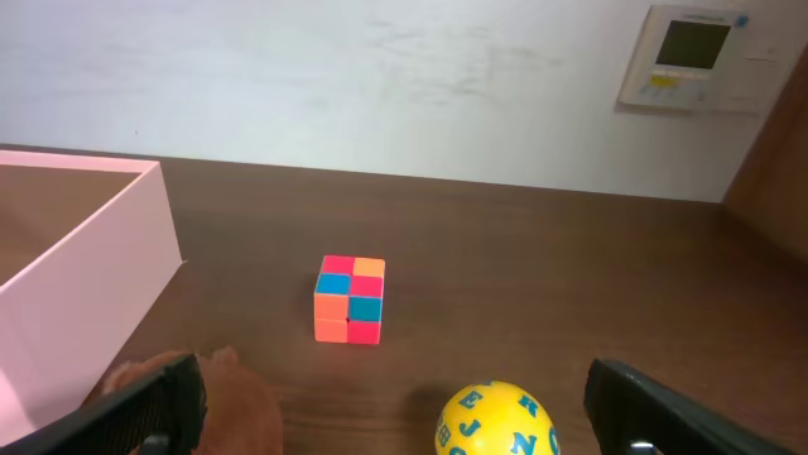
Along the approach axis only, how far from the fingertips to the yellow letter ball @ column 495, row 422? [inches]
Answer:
Roughly 2.9 inches.
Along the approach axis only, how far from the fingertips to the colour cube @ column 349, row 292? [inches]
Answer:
Roughly 7.3 inches.
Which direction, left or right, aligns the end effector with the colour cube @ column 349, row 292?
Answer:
Left.
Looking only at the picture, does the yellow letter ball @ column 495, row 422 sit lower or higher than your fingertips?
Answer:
Lower.
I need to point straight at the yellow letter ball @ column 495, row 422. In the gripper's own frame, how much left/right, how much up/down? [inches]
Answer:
1.9 inches to the right / 4.1 inches down.
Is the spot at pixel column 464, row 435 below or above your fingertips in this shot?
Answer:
Below.
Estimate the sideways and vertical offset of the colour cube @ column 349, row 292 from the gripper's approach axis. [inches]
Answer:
1.6 inches to the left / 4.0 inches down.
